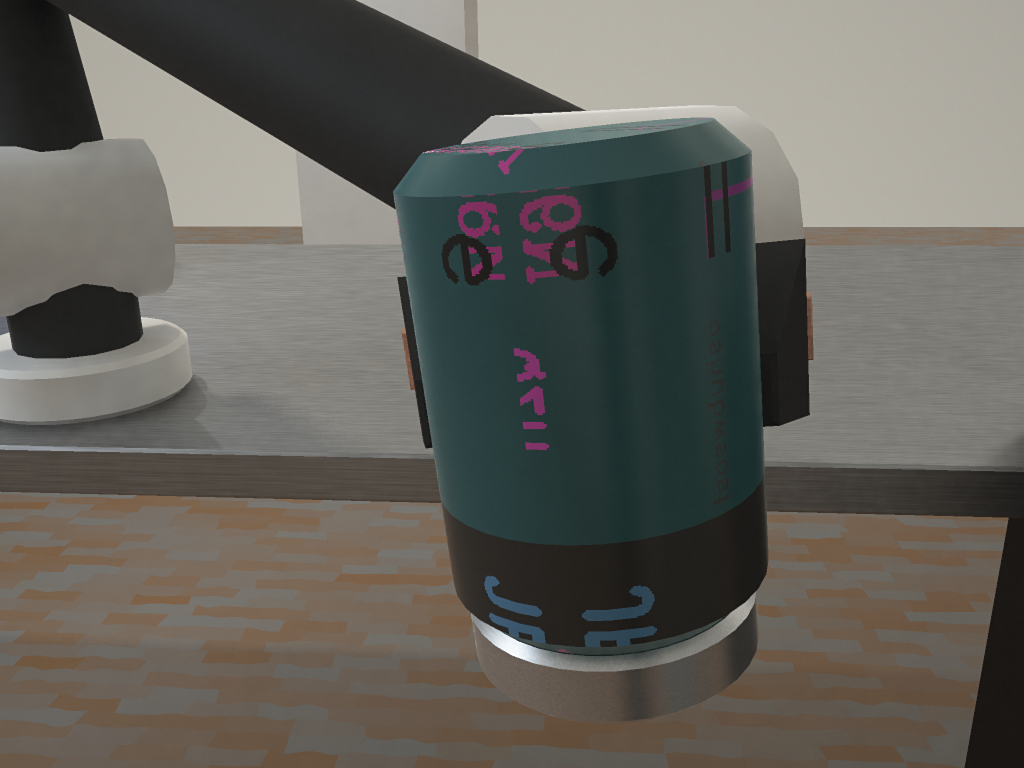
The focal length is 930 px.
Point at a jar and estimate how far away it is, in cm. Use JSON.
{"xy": [595, 407], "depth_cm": 15.4}
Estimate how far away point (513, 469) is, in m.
0.162
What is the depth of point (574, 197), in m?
0.144
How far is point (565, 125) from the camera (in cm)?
34.2
